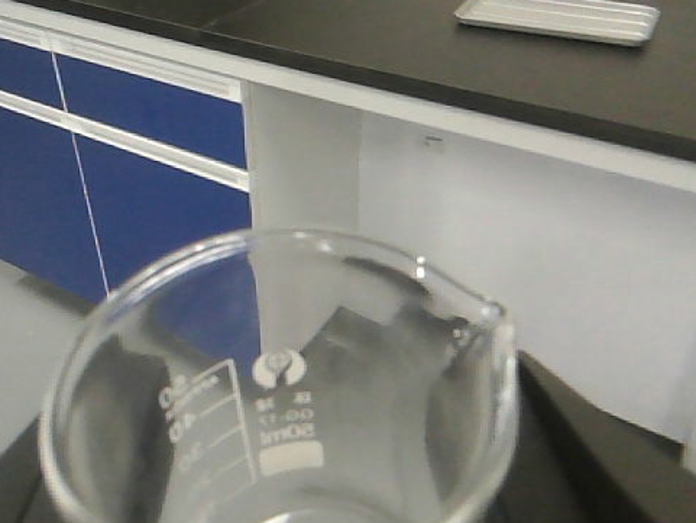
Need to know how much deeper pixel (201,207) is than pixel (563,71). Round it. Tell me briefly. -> Roughly 13 in farther from the camera.
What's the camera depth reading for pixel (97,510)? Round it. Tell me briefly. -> 3 in, roughly.
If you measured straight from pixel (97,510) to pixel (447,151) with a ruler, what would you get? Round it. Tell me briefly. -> Straight line: 48 in.
